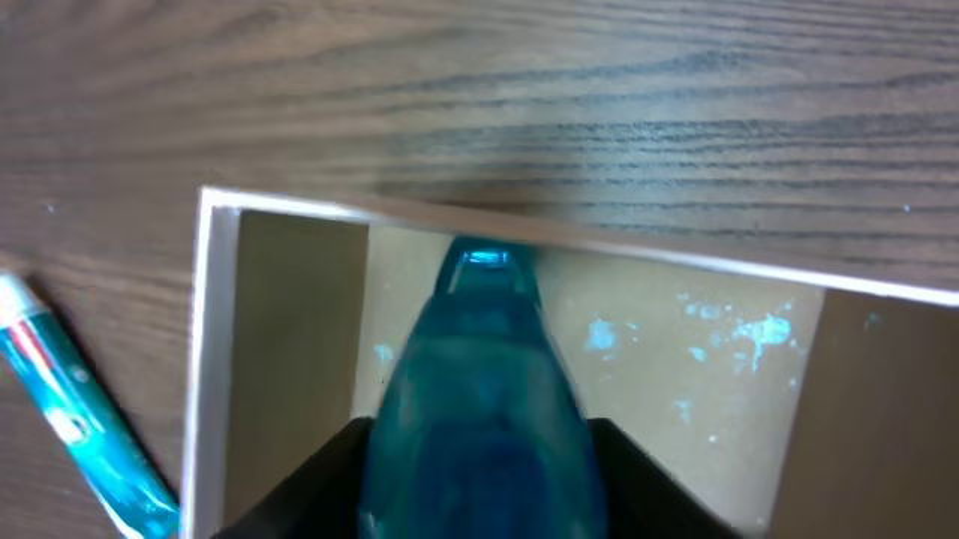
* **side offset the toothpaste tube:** 185 millimetres left
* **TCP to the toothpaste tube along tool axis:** 101 millimetres
